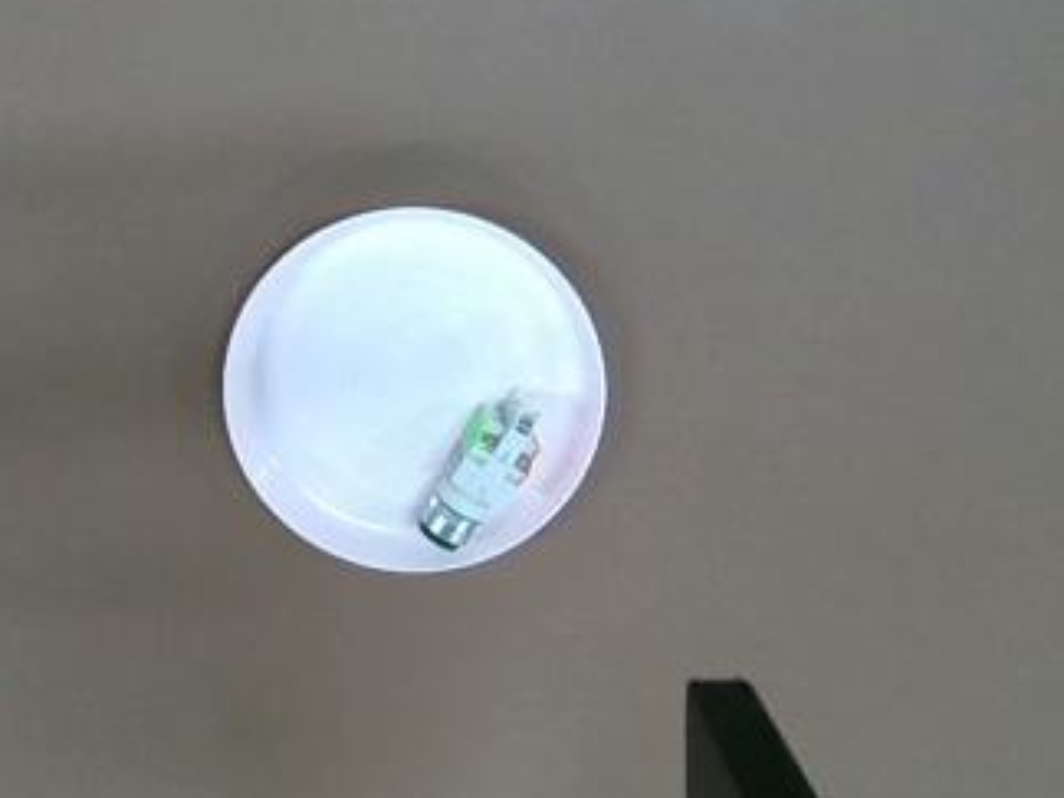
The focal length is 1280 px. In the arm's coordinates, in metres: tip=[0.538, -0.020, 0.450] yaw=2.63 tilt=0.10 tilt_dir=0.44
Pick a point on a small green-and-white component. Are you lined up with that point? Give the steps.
Small green-and-white component: pixel (484, 467)
Going straight down, the gripper lands at: (415, 185)
Gap right in the image ~ 0.032 m
Gap up in the image ~ -0.130 m
Image right, in the arm's axes = (cos(yaw), sin(yaw)) = (cos(2.63), sin(2.63)) = (-0.872, 0.490)
Image up, in the arm's axes = (-sin(yaw), cos(yaw)) = (-0.490, -0.872)
Move = gap right * image right + gap up * image up = 0.032 * (-0.872, 0.490) + (-0.130) * (-0.490, -0.872) = (0.036, 0.129) m
Target = tip + move = (0.538, -0.020) + (0.036, 0.129) = (0.574, 0.109) m
Distance to move = sqrt(0.036**2 + 0.129**2) = 0.134 m
Lined up (within 0.02 m)? 0.134 >= 0.02, so no
